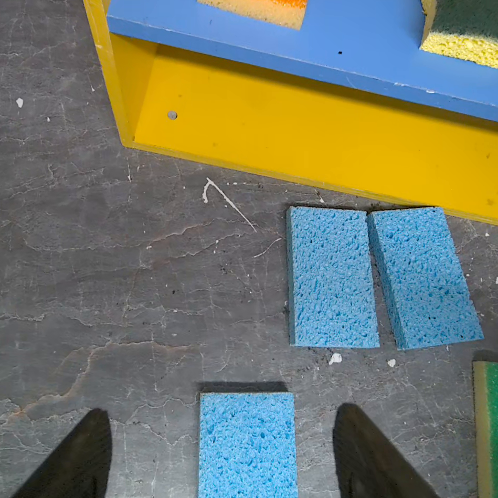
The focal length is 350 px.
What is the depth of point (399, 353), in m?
0.319
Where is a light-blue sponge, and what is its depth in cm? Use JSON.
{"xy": [331, 294], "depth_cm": 31.3}
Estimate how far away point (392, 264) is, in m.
0.327
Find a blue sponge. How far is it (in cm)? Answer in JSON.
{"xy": [247, 493], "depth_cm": 25.9}
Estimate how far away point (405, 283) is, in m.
0.323
